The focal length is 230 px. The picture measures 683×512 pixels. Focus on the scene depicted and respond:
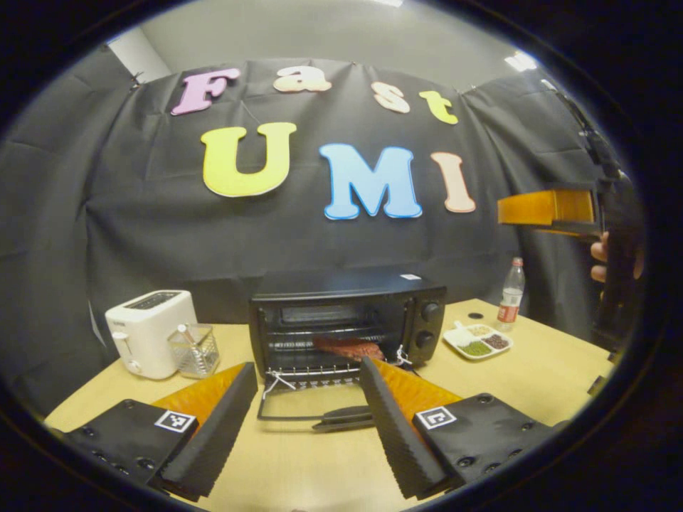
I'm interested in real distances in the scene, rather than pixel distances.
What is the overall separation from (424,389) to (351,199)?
2.384ft

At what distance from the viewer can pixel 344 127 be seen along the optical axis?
2.508ft

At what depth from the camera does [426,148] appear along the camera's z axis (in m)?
0.851

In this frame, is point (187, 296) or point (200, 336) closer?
point (200, 336)

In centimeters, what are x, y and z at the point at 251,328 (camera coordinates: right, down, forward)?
(-15.1, 14.4, 35.0)

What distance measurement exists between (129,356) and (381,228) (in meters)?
0.832

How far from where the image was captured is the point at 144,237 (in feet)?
1.798

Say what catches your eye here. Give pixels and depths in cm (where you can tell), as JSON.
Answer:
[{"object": "black electric oven", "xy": [345, 313], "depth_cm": 64.3}, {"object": "clear holder", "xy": [193, 350]}, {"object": "bottle", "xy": [511, 293]}, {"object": "divided plate", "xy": [477, 340], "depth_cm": 47.6}, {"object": "white toaster", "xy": [149, 331], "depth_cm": 28.5}]

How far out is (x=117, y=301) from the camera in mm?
510

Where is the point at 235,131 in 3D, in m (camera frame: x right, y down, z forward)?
(-0.364, -0.529, 0.650)

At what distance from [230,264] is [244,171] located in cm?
36.6

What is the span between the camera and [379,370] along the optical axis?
126 millimetres

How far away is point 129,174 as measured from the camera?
0.514 meters

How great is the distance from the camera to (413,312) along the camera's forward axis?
400 millimetres

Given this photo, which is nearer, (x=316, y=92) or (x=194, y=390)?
(x=194, y=390)

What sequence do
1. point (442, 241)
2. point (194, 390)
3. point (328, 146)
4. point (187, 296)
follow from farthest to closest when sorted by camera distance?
point (442, 241) → point (328, 146) → point (187, 296) → point (194, 390)

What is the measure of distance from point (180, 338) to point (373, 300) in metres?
0.382

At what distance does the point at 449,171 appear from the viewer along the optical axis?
0.877 meters
